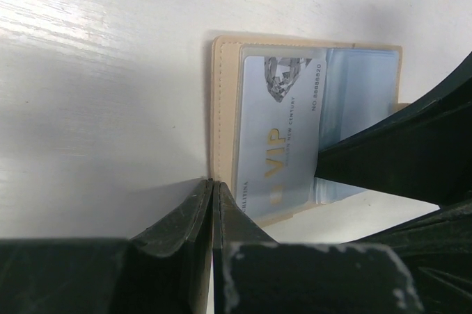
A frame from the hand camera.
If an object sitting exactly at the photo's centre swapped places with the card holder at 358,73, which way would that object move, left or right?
Right.
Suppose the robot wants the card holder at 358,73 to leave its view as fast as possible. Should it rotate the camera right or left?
Left.
